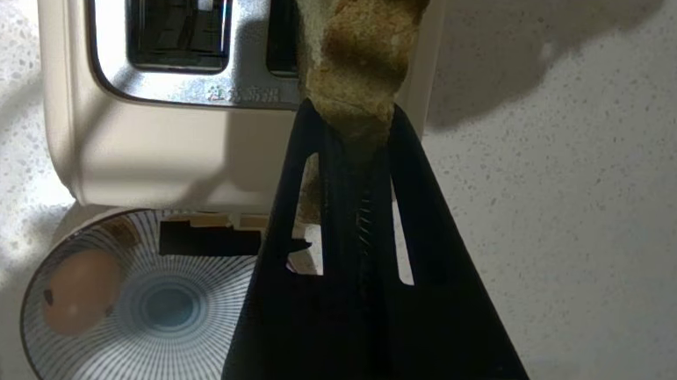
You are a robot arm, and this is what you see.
Prompt: Right or left: which way would the spotted egg need to move to be horizontally centred in the frame?
Response: Right.

Prompt: Down or up in the picture: which way must the striped bowl at column 143, row 364 go to end up at the spotted egg?
Response: Up.

Prompt: The gripper's maximum opening is 2.3 cm. Is the spotted egg too wide to go between the fingers?
Response: Yep.

Prompt: Which way, right or left, should the striped bowl at column 143, row 364 be shifted to be centred horizontally in the image?
Response: Right.

